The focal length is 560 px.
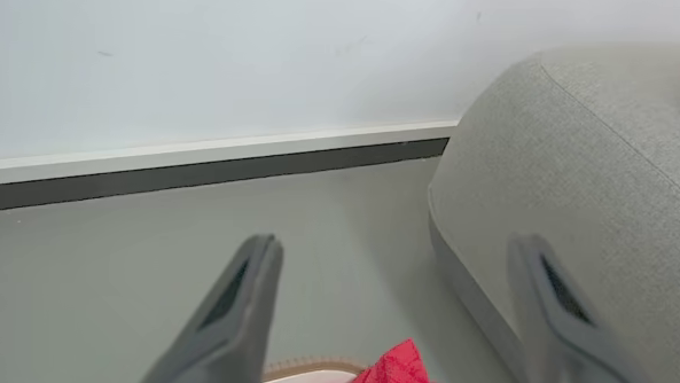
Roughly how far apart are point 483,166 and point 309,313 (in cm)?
26.7

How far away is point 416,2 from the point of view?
28.98 inches

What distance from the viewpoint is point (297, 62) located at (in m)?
0.721

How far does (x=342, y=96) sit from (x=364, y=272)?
0.247 meters

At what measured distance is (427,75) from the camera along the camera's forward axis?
0.835 m

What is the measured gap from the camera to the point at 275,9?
0.659 metres

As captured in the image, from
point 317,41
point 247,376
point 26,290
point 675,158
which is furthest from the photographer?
point 317,41

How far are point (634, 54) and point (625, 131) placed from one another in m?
0.138

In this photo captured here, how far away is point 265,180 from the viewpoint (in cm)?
82.7

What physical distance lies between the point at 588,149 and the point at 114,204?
1.837 feet

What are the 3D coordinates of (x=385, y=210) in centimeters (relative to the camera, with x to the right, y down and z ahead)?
(7.1, 2.8, 83.6)

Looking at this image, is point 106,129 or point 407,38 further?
point 407,38

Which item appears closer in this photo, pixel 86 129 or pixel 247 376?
pixel 247 376

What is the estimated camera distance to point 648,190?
442 mm

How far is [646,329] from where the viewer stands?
0.431 metres

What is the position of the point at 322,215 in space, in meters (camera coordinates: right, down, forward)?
(-0.022, 0.033, 0.798)

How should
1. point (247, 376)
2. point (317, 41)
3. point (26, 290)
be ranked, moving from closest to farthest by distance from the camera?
1. point (247, 376)
2. point (26, 290)
3. point (317, 41)

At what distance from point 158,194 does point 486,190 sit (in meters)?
0.430

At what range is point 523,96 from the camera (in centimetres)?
54.8

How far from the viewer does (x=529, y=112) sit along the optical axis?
21.11 inches

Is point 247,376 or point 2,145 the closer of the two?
point 247,376

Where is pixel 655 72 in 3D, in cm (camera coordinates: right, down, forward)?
(31.0, -11.7, 52.9)

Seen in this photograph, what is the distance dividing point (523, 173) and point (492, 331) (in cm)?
19.6
